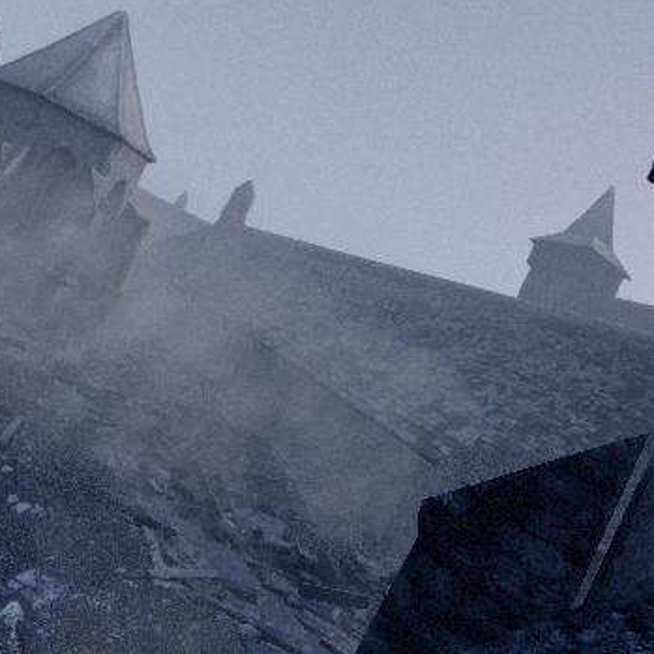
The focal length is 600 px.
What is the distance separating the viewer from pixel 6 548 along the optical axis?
8.35 metres

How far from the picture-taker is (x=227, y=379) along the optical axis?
27.9 m

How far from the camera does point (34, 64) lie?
19176mm

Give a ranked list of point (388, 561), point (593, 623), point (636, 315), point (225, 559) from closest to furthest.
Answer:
point (593, 623) → point (225, 559) → point (388, 561) → point (636, 315)

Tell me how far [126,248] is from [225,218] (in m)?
29.3

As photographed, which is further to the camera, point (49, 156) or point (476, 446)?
point (49, 156)

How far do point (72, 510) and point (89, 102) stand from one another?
14.8 m

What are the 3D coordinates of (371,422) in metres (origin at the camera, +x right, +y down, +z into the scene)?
(1.27, 2.85, 19.32)

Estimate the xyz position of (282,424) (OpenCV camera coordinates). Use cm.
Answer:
(-184, 359, 2328)

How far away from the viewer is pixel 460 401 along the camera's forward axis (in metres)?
19.2

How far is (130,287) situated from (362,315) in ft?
84.4

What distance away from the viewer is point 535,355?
20924 millimetres

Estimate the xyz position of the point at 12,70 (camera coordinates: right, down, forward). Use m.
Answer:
(-10.96, -8.95, 18.95)

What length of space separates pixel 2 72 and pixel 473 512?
69.9 feet

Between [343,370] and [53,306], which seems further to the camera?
[343,370]

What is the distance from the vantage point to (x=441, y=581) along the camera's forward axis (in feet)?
15.6

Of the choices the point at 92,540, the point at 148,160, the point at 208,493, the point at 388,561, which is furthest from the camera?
the point at 148,160

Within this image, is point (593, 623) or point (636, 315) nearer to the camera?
point (593, 623)

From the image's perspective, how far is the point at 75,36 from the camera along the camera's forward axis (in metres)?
20.2

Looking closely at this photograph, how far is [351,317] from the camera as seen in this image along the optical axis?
88.5ft

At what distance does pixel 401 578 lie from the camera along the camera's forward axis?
492 cm

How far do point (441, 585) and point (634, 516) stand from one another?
1.42m

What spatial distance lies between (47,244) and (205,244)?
26.6 meters
